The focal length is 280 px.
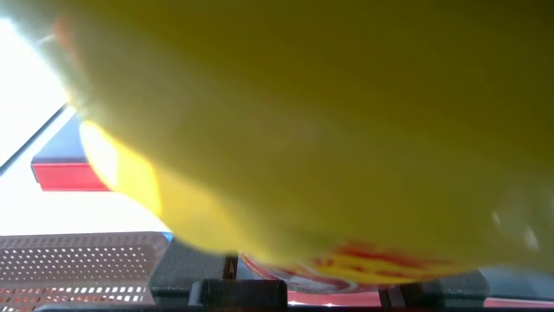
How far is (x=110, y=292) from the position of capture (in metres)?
0.385
